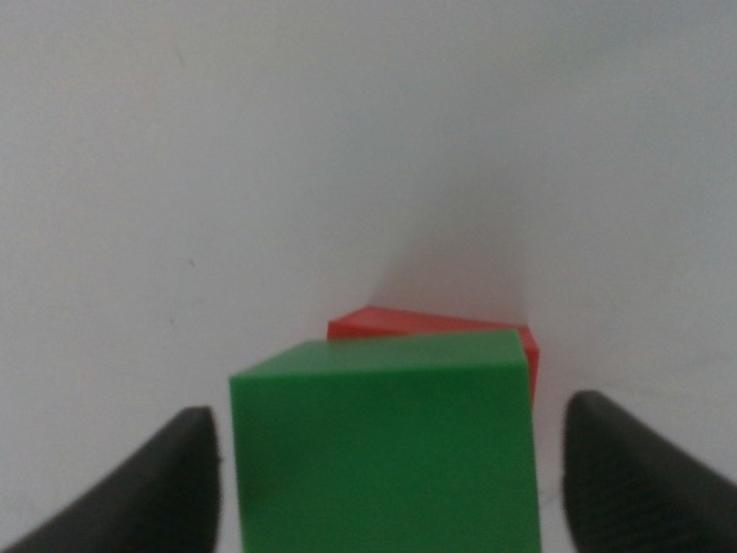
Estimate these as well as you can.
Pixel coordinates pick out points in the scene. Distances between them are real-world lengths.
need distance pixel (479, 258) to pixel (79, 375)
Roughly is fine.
0.13 m
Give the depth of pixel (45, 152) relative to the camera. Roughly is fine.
0.22 m
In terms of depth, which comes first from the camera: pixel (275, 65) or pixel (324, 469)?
pixel (324, 469)
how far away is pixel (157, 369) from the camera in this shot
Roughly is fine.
0.22 m
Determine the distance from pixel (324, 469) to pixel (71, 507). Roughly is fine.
0.04 m
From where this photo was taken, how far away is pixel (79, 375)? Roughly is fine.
0.22 m
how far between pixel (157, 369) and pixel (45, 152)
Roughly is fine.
0.08 m
